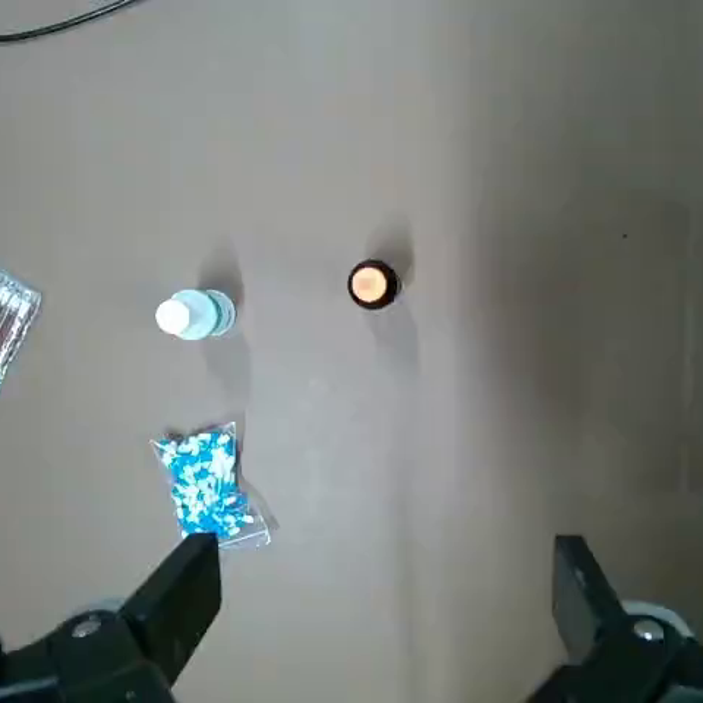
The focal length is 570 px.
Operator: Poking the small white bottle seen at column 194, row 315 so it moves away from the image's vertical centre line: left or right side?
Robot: Right.
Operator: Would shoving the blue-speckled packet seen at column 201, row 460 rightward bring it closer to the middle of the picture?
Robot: Yes.
